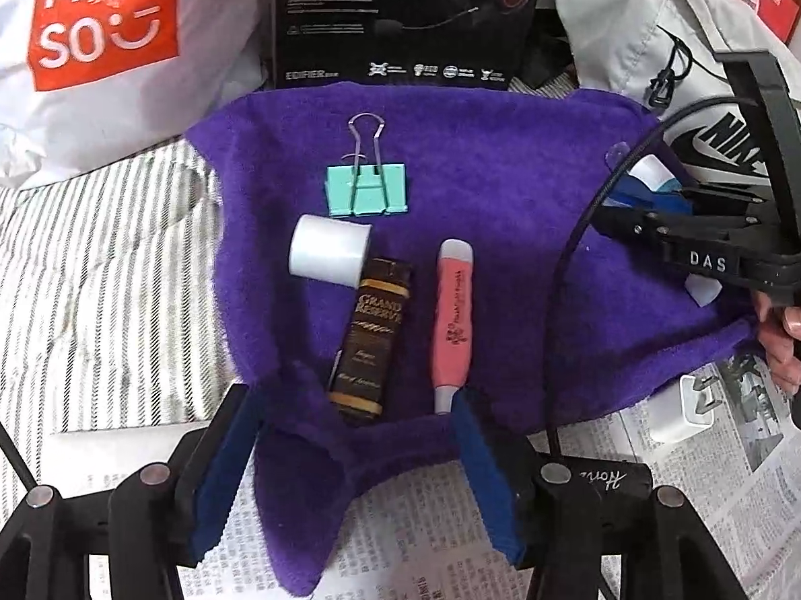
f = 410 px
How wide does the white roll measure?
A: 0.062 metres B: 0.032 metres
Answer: B
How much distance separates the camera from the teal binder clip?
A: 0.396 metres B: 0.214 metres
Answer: B
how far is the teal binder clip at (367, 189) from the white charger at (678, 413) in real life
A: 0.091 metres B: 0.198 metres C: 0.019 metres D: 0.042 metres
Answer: B
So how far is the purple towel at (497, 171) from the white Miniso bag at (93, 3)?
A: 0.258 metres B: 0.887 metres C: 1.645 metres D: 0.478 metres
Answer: A
